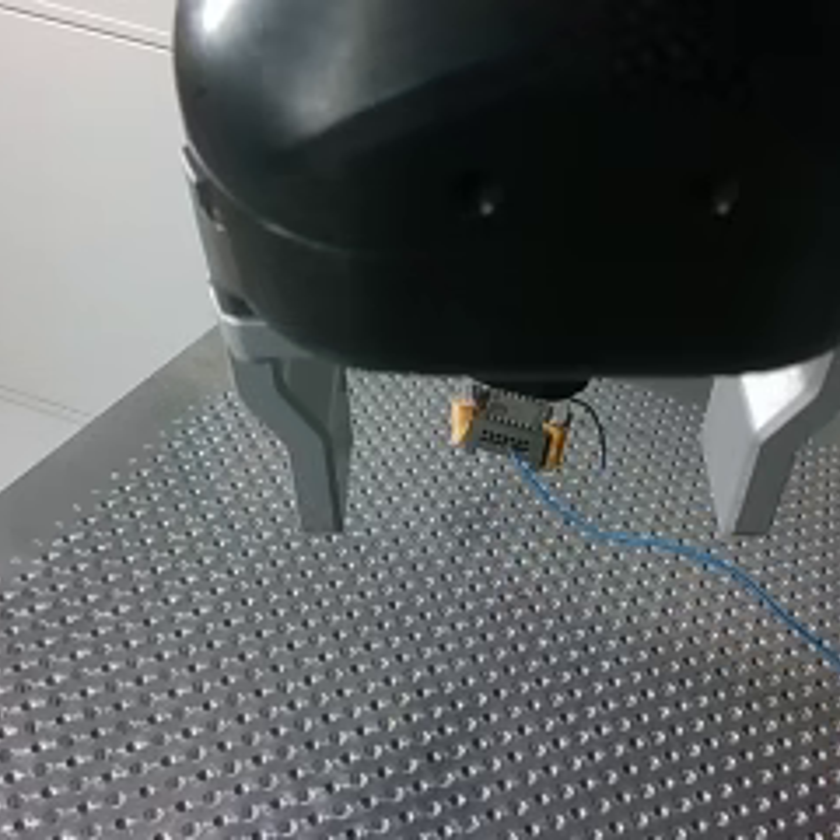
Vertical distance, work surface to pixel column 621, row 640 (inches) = 0.0
